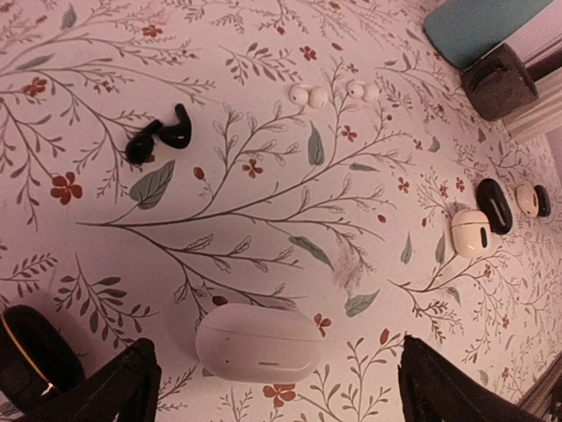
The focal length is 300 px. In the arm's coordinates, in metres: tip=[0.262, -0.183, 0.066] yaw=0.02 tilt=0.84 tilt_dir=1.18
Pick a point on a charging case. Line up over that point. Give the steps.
Charging case: pixel (247, 343)
Going straight down, the gripper lands at: (243, 342)
Offset right in the picture ~ 0.002 m
Offset up in the picture ~ -0.001 m
Picture right, in the arm's axes = (cos(yaw), sin(yaw)) = (cos(0.02), sin(0.02)) = (1.000, 0.020)
Picture up, in the arm's axes = (-sin(yaw), cos(yaw)) = (-0.020, 1.000)
Move = offset right * picture right + offset up * picture up = 0.002 * (1.000, 0.020) + (-0.001) * (-0.020, 1.000) = (0.002, -0.001) m
Target = tip + move = (0.262, -0.183) + (0.002, -0.001) = (0.264, -0.184) m
Distance to move = sqrt(0.002**2 + (-0.001)**2) = 0.002 m
Lined up before the move (within 0.02 m)? 0.002 < 0.02, so yes
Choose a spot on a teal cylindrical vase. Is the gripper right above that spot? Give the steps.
Teal cylindrical vase: pixel (463, 28)
Going straight down, the gripper lands at: (243, 342)
Offset right in the picture ~ 0.262 m
Offset up in the picture ~ 0.330 m
Picture right, in the arm's axes = (cos(yaw), sin(yaw)) = (cos(0.02), sin(0.02)) = (1.000, 0.020)
Picture up, in the arm's axes = (-sin(yaw), cos(yaw)) = (-0.020, 1.000)
Move = offset right * picture right + offset up * picture up = 0.262 * (1.000, 0.020) + 0.330 * (-0.020, 1.000) = (0.255, 0.335) m
Target = tip + move = (0.262, -0.183) + (0.255, 0.335) = (0.517, 0.152) m
Distance to move = sqrt(0.255**2 + 0.335**2) = 0.421 m
Lined up (within 0.02 m)? 0.421 >= 0.02, so no
